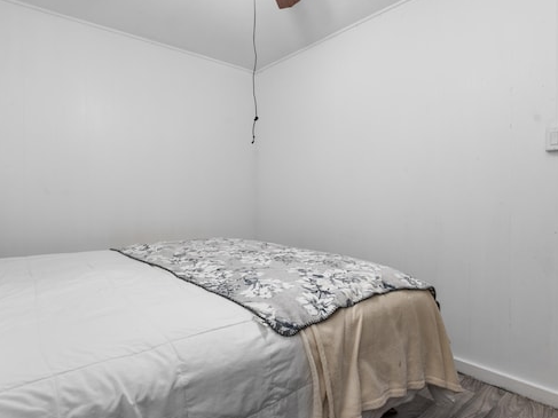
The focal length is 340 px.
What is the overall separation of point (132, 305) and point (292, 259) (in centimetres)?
87

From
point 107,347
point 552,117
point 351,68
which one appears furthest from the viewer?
point 351,68

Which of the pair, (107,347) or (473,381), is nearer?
(107,347)

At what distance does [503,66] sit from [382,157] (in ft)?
2.79

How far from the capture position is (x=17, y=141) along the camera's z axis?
2.24m

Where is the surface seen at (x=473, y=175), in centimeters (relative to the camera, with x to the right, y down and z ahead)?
(113, -20, 207)

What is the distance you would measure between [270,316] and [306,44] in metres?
2.58

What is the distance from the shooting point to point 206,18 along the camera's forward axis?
2546mm

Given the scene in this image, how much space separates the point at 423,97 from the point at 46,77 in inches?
102

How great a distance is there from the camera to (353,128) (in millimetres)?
2676

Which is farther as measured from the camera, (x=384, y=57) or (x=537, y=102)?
(x=384, y=57)

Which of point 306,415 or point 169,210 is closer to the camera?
point 306,415

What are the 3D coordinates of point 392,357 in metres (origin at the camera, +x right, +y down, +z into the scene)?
(0.41, 0.54, 1.29)

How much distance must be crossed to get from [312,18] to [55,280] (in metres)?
2.38

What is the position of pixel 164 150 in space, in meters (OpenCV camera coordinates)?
(-1.00, -0.51, 2.94)

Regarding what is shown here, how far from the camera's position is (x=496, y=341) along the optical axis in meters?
2.02

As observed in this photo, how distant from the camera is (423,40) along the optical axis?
226cm

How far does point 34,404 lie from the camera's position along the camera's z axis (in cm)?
68

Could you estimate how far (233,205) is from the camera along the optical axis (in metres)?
3.43

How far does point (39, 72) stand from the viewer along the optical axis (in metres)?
2.30

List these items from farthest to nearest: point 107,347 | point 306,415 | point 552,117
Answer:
point 552,117 > point 306,415 > point 107,347

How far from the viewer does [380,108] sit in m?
2.49

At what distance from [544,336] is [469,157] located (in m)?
1.01
